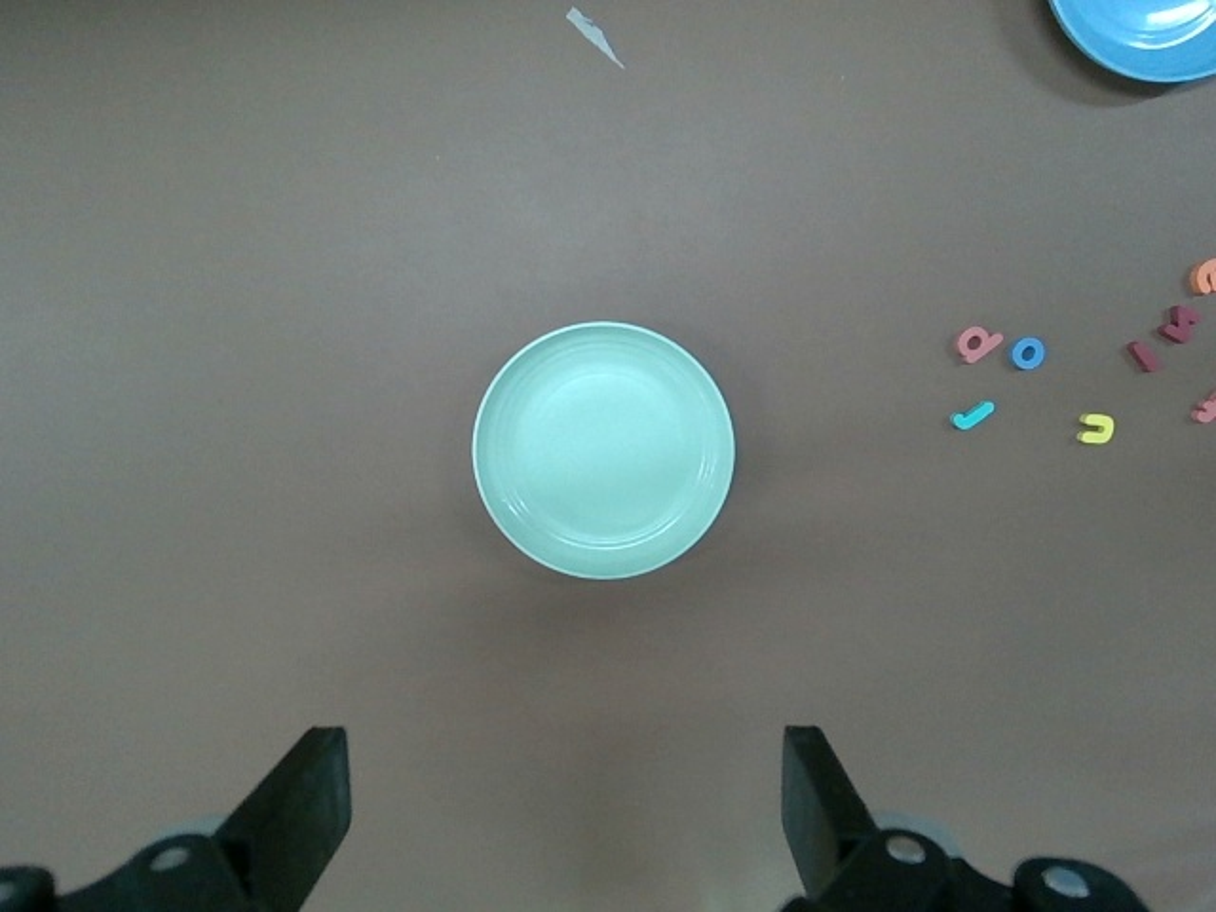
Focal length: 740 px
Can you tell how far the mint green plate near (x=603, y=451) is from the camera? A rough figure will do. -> 577 millimetres, roughly.
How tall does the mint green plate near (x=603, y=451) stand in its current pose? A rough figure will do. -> I'd say 21 millimetres.
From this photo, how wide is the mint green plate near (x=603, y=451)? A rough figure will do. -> Something like 197 millimetres.
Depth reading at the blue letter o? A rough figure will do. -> 572 millimetres from the camera.
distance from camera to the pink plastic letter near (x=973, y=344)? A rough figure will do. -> About 571 millimetres.
